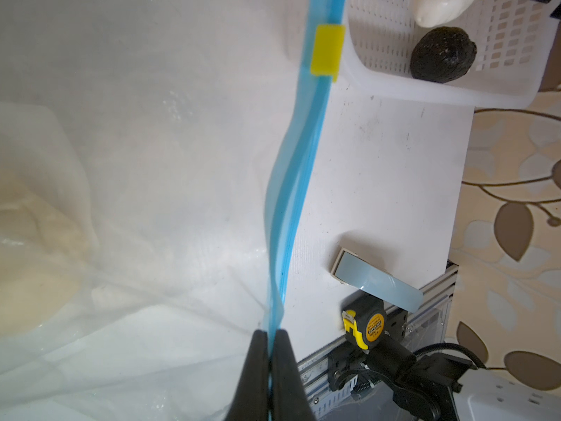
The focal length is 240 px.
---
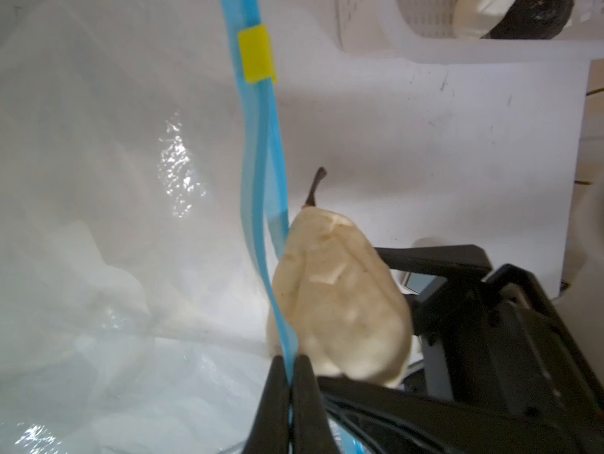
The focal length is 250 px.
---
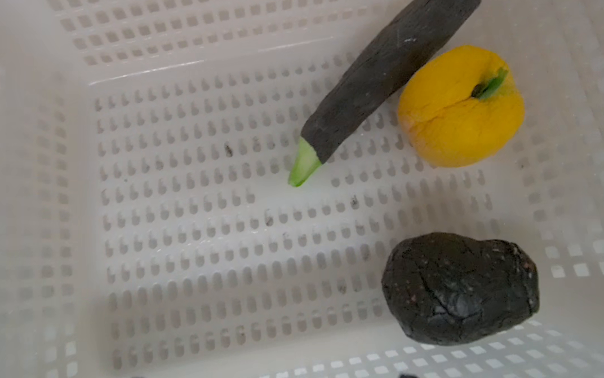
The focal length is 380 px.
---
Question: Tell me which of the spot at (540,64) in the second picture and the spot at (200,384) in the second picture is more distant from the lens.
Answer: The spot at (540,64) in the second picture.

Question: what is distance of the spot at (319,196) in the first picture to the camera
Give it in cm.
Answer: 29.2 cm.

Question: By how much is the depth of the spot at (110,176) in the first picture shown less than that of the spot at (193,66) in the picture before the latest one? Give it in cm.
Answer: 2.7 cm.

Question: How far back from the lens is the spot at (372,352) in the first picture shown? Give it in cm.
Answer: 37.9 cm.

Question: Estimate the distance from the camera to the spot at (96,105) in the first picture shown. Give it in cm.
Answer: 16.0 cm.

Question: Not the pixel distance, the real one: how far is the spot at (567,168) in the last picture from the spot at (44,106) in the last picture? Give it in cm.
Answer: 30.8 cm.

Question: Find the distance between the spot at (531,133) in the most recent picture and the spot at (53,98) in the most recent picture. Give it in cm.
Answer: 29.7 cm.

